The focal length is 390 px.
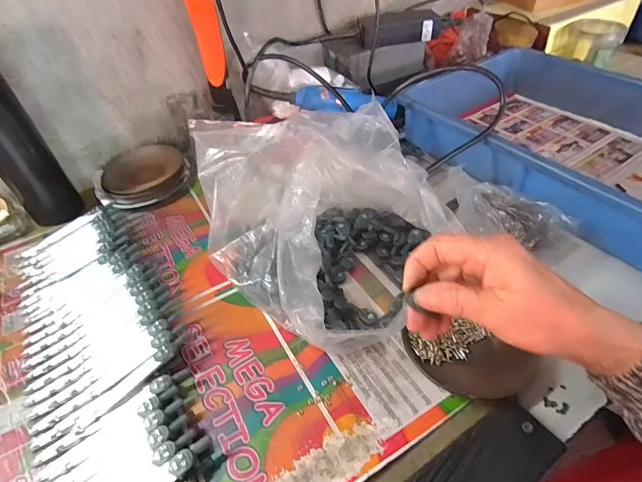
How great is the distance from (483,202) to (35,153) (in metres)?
0.556

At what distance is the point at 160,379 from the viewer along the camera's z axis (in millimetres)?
332

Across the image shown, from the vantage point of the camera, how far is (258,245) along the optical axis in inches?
16.15

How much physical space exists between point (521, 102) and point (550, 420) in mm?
565

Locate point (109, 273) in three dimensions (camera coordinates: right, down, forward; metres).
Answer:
(-0.228, 0.035, 0.417)

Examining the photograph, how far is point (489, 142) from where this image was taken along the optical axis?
0.464m

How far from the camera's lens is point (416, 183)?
0.375 m

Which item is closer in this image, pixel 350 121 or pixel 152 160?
pixel 350 121

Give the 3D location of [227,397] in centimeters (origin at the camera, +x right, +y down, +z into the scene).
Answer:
(-8.1, 13.6, 33.6)

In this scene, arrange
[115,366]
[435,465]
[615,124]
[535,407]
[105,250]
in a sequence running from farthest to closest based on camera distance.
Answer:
[615,124] → [105,250] → [115,366] → [535,407] → [435,465]

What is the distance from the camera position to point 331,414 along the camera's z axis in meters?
0.317

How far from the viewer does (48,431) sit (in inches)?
12.60

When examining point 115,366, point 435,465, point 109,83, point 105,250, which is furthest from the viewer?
point 109,83

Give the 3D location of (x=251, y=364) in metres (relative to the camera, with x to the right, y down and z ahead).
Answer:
(-0.065, 0.114, 0.357)

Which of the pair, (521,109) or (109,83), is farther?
(521,109)

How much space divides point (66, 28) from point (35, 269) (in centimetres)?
30.1

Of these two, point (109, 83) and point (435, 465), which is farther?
point (109, 83)

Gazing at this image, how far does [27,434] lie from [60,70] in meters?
0.436

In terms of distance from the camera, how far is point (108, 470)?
0.942 ft

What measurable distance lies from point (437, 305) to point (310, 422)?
0.484 ft

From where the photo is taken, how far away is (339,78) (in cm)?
62.8

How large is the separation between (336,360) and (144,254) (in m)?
0.271

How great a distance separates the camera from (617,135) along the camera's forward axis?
0.582m
